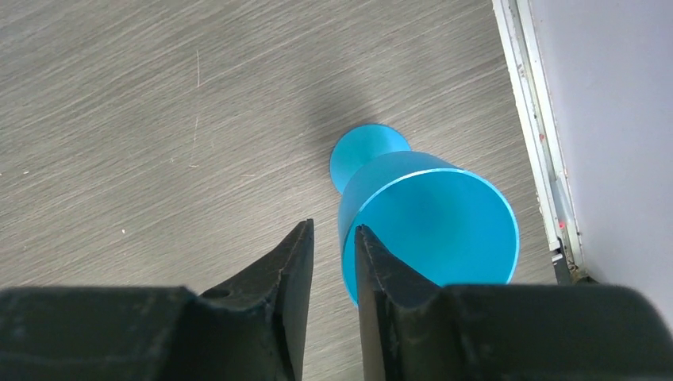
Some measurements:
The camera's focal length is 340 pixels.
### The spot at column 20, row 264 — depth?
323 mm

### What's the depth of the spot at column 256, row 226 in this frame?
324 mm

### Any idea how far the spot at column 376, row 129 is from the spot at column 20, row 264?
358 mm

### Distance of the spot at column 394, row 288 from the lens?
79 mm

### how far the spot at column 66, row 47 from the spot at column 256, row 226
208 mm

### At what distance from the camera does the spot at column 218, row 292 appear?
75 mm

